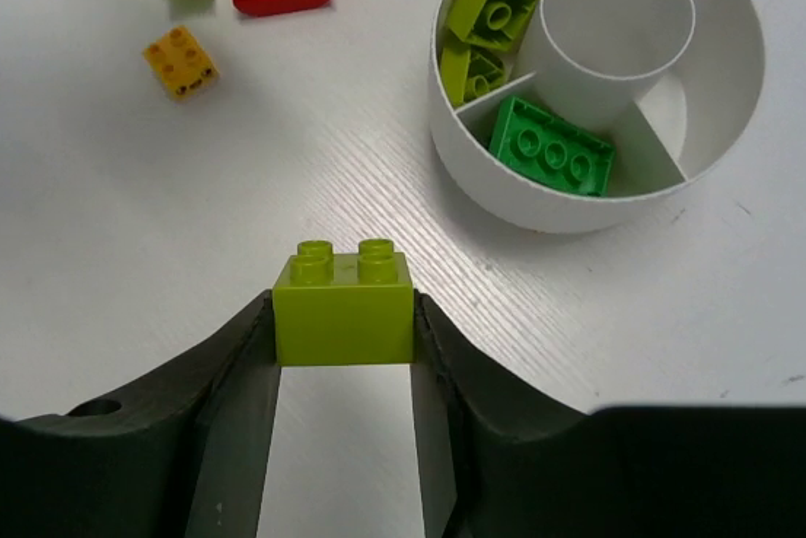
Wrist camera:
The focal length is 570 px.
Question: Can the hand, opened 0.7 inches, get around the yellow-green lego at [344, 306]?
(A) Yes (B) No
Answer: B

Question: How wide is the yellow-orange lego at [178, 60] from the gripper's point of view?
(A) 1.8 inches (B) 1.2 inches (C) 0.8 inches (D) 0.6 inches
Answer: B

Question: whats closer to the camera the yellow-green lego at [344, 306] or the yellow-orange lego at [178, 60]
(A) the yellow-green lego (B) the yellow-orange lego
Answer: A

